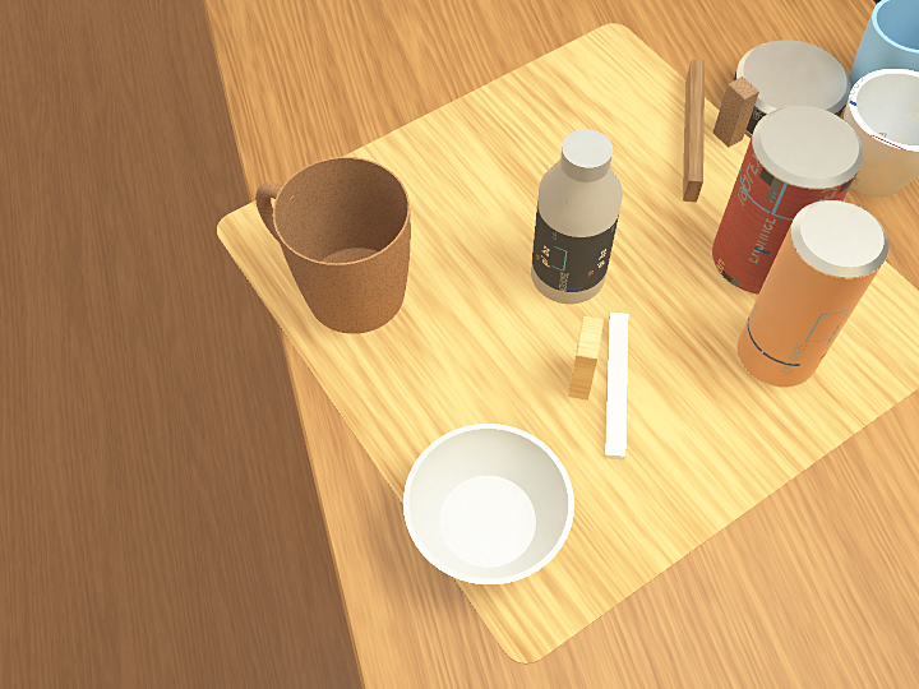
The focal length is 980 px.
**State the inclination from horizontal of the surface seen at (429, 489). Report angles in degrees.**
60

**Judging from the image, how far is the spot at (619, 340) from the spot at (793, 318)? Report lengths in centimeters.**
12.0

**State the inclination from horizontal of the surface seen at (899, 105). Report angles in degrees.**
79

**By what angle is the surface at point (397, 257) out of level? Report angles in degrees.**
87

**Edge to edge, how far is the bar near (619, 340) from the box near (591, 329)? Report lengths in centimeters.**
0.9

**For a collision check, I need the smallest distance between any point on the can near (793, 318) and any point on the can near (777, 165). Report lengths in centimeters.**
1.8

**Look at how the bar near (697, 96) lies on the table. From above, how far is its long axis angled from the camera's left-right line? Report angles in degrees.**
82

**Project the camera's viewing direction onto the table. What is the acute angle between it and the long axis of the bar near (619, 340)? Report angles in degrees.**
7

